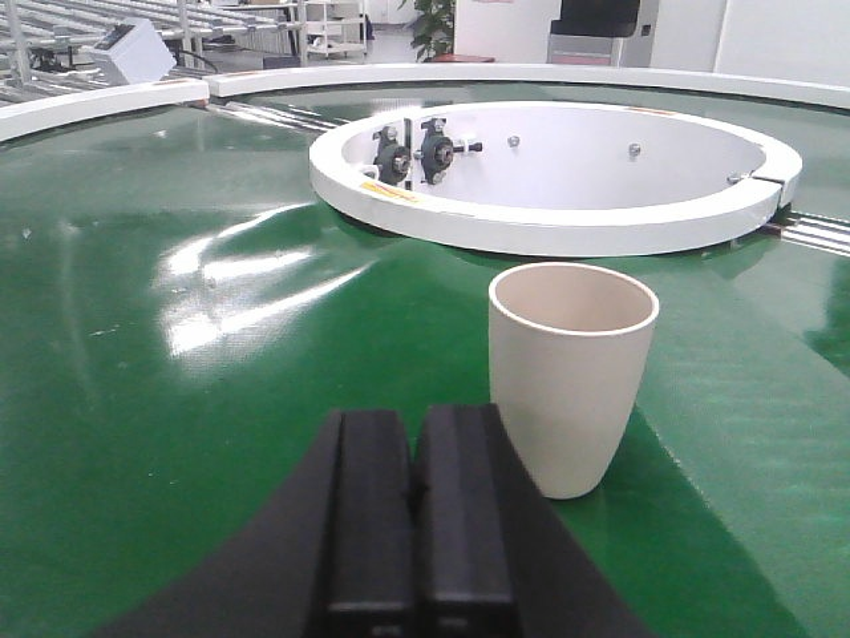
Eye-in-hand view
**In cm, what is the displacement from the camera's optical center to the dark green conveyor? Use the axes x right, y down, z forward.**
(-17.0, 3.2, 47.4)

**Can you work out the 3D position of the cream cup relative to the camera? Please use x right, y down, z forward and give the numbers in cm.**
(6.9, 3.6, 28.4)

